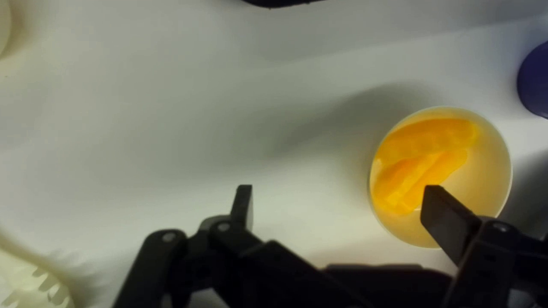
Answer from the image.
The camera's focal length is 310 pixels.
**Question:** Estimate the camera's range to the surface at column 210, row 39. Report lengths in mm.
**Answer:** 190 millimetres.

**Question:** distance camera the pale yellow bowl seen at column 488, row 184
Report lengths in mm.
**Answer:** 183 millimetres.

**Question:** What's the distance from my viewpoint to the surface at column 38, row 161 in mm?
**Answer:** 198 millimetres.

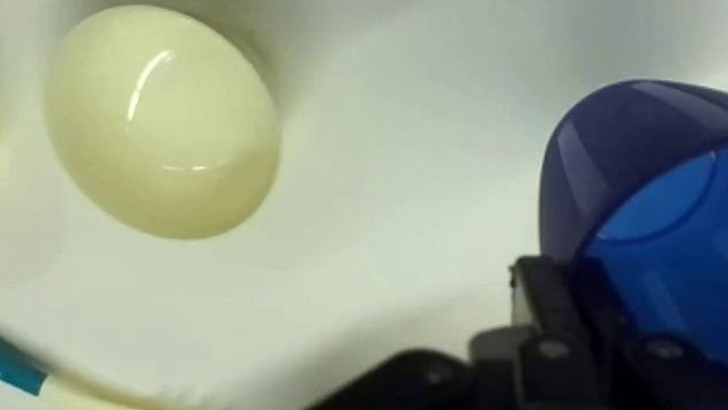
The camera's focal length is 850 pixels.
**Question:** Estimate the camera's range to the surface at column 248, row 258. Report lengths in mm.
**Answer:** 339 millimetres.

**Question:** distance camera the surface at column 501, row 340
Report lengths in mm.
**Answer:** 142 millimetres.

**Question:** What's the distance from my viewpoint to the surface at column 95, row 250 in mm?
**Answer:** 354 millimetres.

